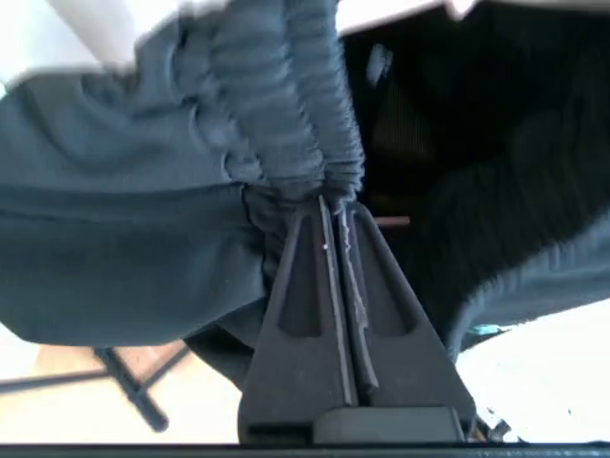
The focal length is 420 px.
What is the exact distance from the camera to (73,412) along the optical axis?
1177 mm

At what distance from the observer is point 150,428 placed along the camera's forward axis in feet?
3.733

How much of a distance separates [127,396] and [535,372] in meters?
1.054

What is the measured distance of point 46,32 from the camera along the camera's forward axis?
559 mm

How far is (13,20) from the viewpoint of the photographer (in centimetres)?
50.4

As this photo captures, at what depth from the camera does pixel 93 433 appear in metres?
1.149

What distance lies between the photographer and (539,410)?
0.894 m

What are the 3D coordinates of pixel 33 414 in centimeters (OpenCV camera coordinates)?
(-78.8, 53.7, 118.2)

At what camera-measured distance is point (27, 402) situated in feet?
3.895

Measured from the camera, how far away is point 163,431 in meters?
1.135

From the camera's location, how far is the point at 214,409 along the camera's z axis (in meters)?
1.150

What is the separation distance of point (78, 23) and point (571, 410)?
1.202 meters

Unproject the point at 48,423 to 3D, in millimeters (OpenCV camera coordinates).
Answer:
(-737, 558, 1171)

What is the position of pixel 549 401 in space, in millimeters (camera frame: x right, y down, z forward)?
(538, 380, 915)
